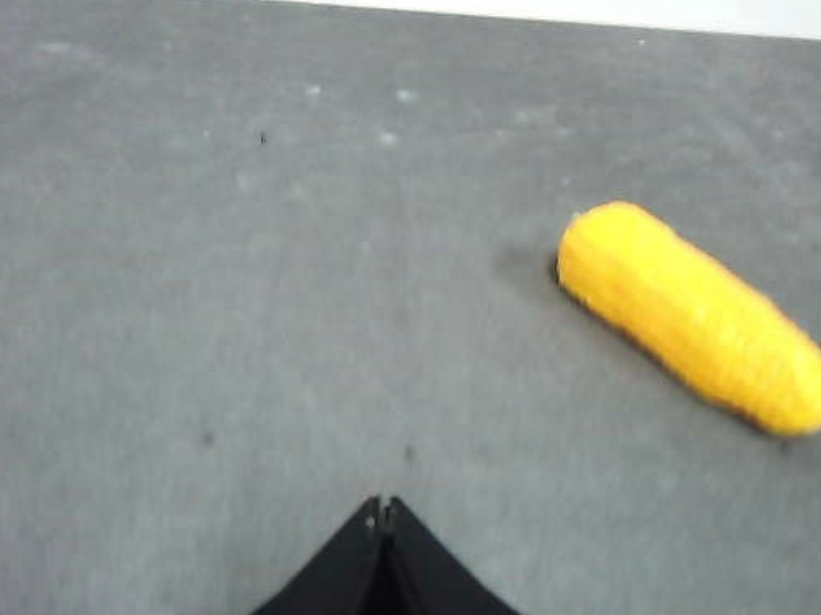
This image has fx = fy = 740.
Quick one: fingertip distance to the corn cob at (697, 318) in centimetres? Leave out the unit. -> 20.9
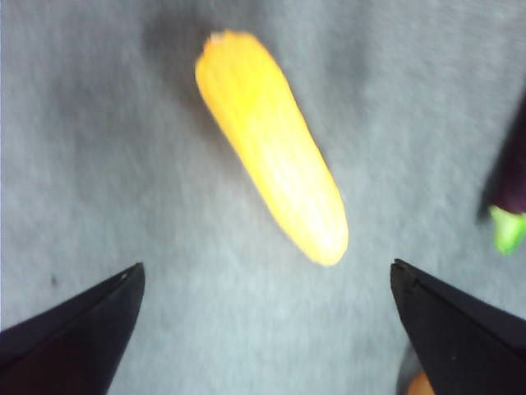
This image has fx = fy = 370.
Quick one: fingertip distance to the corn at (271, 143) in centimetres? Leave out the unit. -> 7.6
